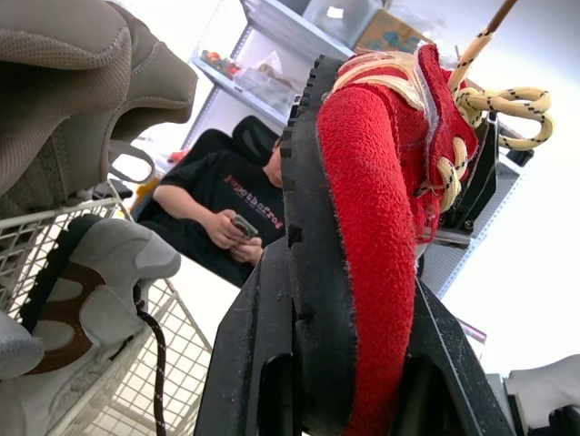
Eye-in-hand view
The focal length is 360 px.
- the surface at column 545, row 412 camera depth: 27.7 centimeters
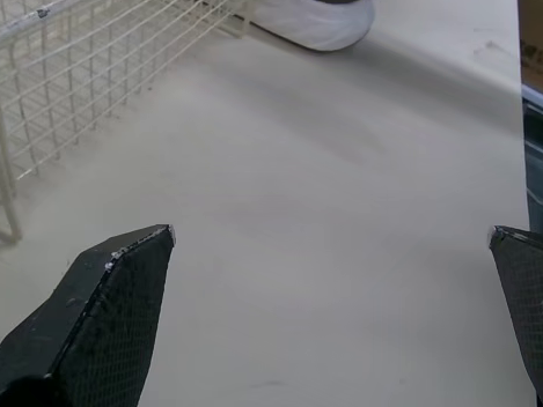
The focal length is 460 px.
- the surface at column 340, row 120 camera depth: 34.5 centimeters
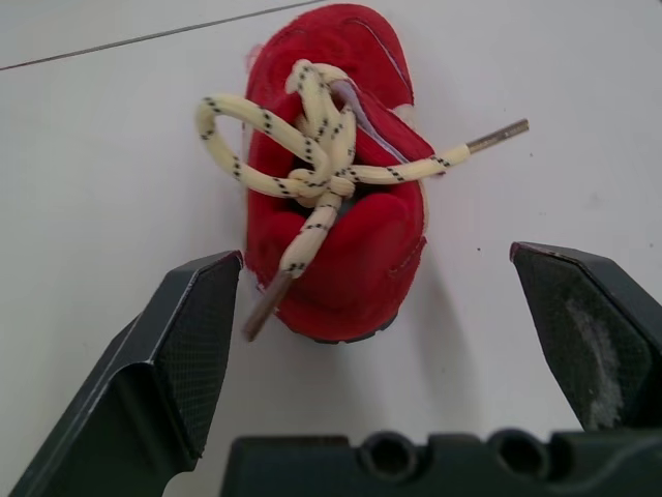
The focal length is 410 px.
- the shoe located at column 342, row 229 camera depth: 9.5 centimeters
